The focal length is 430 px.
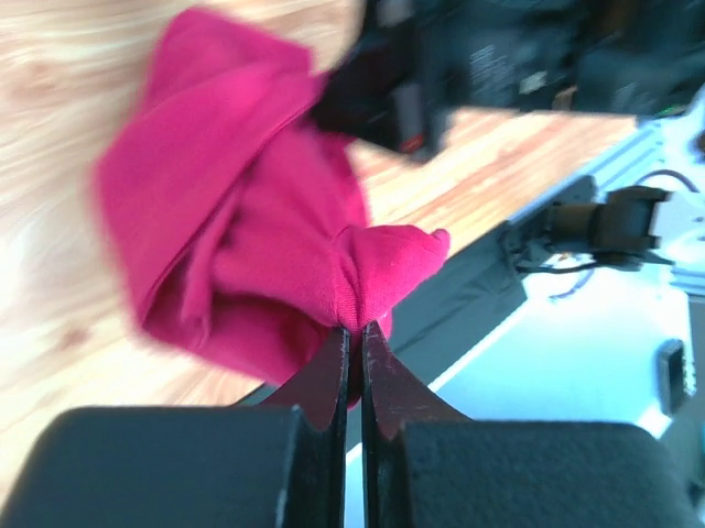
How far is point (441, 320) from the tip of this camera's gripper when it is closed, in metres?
0.349

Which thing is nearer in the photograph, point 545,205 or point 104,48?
point 104,48

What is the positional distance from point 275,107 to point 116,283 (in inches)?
7.28

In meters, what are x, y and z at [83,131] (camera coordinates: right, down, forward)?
(-0.187, -0.092, 0.288)

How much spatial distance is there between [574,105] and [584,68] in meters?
0.017

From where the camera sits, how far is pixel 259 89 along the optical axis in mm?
226

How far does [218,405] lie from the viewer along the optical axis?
36.6cm

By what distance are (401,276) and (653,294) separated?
79.1 cm

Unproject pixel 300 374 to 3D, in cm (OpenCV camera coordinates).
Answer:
(-1.3, 2.3, 9.3)

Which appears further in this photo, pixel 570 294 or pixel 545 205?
pixel 570 294

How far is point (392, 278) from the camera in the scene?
146 millimetres

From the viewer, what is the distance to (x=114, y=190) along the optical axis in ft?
0.732

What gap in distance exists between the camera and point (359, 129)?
0.233 metres

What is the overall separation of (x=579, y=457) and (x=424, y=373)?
1.516 feet

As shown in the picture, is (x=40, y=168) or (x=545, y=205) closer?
(x=40, y=168)

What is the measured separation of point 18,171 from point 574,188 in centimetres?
60.0

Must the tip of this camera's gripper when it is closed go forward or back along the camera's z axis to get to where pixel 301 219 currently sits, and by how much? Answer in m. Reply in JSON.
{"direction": "forward", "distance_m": 0.027}

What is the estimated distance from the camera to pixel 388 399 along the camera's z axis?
7.9 centimetres

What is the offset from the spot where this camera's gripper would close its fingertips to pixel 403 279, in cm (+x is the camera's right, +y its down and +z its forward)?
(1.6, -1.6, 0.0)

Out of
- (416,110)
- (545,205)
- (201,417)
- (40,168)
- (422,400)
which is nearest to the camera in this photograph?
(201,417)

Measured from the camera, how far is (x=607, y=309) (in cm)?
67.6

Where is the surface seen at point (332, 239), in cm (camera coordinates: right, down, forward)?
(-1.0, -1.0, 16.2)

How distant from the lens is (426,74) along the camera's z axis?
190 millimetres

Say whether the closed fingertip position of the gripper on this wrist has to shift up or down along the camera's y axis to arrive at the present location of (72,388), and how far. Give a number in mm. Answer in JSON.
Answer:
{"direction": "down", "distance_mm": 67}

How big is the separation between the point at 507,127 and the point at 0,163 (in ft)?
1.563

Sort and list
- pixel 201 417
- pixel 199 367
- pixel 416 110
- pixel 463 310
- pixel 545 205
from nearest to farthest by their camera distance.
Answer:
pixel 201 417 → pixel 416 110 → pixel 199 367 → pixel 463 310 → pixel 545 205

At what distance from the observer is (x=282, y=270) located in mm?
157
